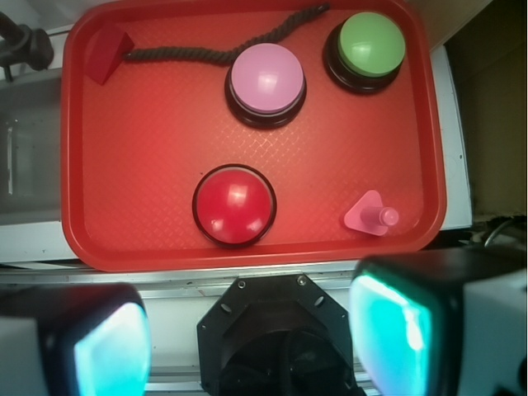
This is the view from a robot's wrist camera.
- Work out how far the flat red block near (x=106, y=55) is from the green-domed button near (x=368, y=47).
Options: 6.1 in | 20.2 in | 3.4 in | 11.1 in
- 11.1 in
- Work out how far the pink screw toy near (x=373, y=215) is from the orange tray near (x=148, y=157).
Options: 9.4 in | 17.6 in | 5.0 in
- 9.4 in
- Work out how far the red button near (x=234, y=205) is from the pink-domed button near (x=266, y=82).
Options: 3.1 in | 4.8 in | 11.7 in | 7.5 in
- 4.8 in
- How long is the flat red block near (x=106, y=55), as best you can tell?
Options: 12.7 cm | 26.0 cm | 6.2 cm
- 6.2 cm
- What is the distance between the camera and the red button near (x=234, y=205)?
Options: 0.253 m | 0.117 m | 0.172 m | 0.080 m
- 0.253 m
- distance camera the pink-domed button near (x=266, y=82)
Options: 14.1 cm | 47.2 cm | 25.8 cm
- 25.8 cm
